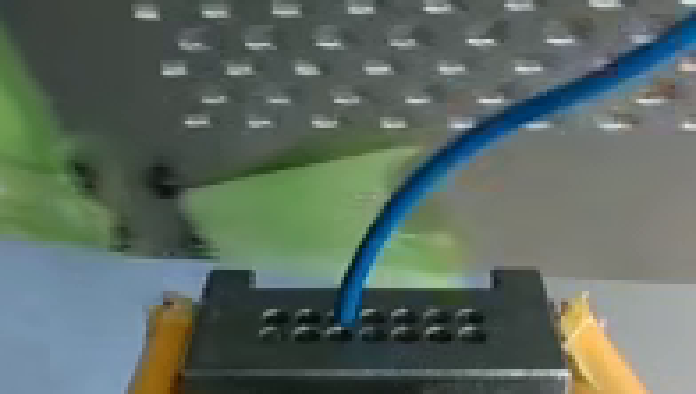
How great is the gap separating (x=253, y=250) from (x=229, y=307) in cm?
22.8

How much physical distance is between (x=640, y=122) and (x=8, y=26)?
0.583ft

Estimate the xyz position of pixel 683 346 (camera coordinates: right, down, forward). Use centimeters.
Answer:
(11.9, 5.3, 37.8)

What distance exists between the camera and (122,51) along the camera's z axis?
303 millimetres

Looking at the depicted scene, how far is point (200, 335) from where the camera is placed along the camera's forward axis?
118 millimetres

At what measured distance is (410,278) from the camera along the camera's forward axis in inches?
13.27

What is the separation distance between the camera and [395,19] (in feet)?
0.892

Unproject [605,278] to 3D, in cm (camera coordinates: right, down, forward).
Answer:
(8.0, 2.5, 33.1)

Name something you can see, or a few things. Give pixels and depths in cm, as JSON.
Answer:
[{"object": "grey connector block", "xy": [378, 353], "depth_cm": 11.3}]

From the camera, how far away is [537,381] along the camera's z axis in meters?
0.110

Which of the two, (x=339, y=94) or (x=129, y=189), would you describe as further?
(x=129, y=189)

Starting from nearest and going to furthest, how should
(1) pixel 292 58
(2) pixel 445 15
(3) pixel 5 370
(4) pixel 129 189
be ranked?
(2) pixel 445 15
(1) pixel 292 58
(4) pixel 129 189
(3) pixel 5 370

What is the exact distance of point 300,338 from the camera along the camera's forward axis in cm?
11.7

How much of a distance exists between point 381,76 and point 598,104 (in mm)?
58

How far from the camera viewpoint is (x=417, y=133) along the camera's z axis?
301 mm

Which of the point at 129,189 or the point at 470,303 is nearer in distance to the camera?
the point at 470,303

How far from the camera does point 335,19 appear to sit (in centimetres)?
27.6

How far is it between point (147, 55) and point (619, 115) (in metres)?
0.131
